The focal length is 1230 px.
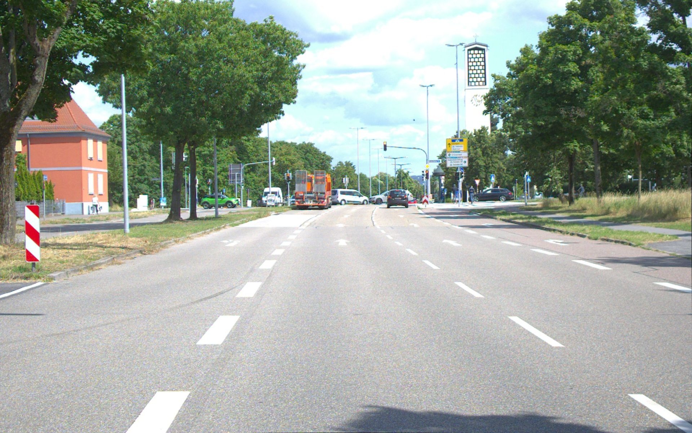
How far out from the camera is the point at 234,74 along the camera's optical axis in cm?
5862

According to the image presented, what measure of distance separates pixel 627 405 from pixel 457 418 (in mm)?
1442

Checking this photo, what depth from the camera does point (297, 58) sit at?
64.3 meters

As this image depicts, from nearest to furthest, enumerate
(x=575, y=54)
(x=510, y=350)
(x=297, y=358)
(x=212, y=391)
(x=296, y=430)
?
(x=296, y=430), (x=212, y=391), (x=297, y=358), (x=510, y=350), (x=575, y=54)

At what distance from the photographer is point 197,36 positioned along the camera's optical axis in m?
60.1

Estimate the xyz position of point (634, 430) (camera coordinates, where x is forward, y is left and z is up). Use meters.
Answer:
(8.05, -1.89, -1.41)

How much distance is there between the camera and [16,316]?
15.0 m

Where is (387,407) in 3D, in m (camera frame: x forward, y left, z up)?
(8.66, -0.31, -1.36)

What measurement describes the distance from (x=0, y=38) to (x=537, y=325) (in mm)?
19293

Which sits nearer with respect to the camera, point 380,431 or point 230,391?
point 380,431

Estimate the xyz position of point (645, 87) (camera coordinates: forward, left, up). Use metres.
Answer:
(52.16, -12.75, 5.24)

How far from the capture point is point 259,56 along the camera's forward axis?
203 feet

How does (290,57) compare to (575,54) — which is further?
(575,54)

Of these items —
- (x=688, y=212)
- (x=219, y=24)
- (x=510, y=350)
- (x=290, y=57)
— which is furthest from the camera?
(x=290, y=57)

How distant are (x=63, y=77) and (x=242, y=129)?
3324cm

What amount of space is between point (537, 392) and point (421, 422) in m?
1.66

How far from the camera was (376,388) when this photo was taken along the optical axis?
963 cm

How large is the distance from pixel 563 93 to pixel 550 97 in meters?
0.93

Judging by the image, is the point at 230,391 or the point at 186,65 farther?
the point at 186,65

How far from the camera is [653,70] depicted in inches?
2066

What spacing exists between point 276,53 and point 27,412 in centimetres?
5787

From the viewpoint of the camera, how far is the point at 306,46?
60951 millimetres

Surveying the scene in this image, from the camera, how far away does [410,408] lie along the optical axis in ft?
28.6
